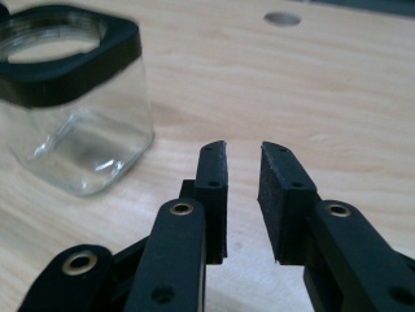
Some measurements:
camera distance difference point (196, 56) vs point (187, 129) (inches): 3.0
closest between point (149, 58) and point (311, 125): point (311, 125)
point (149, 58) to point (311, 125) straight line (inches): 6.7
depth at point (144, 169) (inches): 7.2
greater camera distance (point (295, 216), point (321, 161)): point (321, 161)
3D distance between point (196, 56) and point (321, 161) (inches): 6.6
